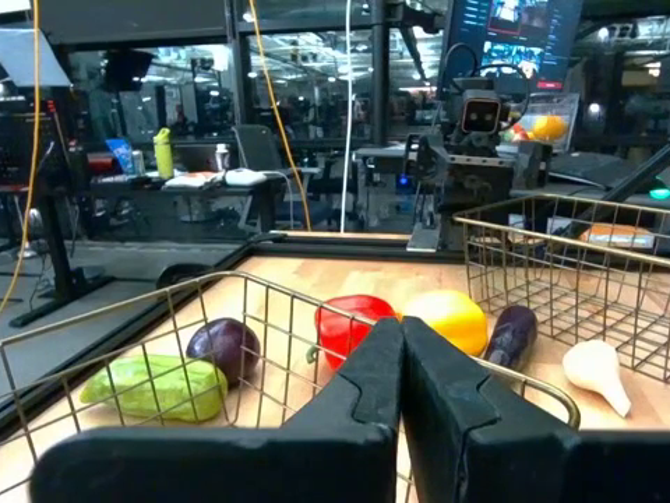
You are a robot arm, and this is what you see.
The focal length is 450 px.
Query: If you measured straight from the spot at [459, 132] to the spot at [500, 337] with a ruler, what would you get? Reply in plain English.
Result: Measured point to point, the spot at [459, 132] and the spot at [500, 337] are 0.288m apart.
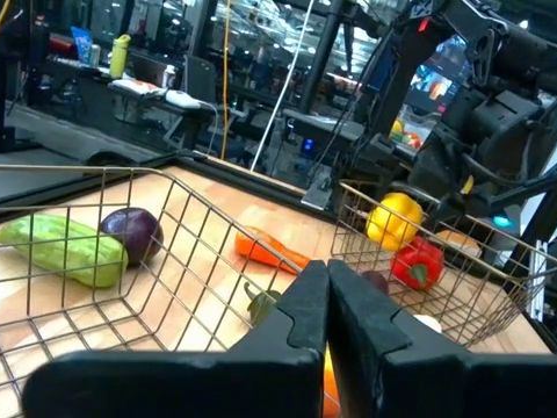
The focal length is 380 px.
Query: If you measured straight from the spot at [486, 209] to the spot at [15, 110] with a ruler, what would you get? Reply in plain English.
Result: Measured point to point, the spot at [486, 209] and the spot at [15, 110] are 3.914m apart.
